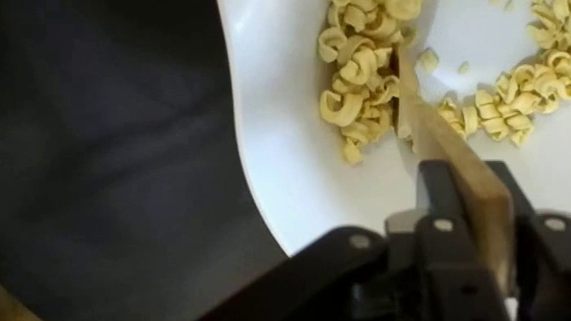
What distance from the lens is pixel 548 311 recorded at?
111 mm

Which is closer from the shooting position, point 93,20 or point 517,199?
point 517,199

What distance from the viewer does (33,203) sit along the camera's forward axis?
47.1 cm

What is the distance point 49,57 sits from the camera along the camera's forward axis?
0.417 meters

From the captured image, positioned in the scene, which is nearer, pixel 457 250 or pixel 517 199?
pixel 457 250

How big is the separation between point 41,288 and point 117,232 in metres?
0.083

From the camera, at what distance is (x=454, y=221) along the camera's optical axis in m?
0.127

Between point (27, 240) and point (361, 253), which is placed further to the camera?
point (27, 240)

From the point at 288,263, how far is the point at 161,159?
351mm

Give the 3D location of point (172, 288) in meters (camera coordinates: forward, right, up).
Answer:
(0.511, -0.092, -0.106)

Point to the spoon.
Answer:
(439, 134)

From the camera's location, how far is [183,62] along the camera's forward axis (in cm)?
41.8

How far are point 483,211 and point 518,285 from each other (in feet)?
0.061

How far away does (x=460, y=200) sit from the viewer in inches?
5.59

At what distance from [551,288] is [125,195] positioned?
39.9 cm

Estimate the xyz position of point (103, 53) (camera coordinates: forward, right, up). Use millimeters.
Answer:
(415, -120, 72)

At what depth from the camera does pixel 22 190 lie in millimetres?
466

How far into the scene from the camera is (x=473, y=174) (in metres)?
0.150
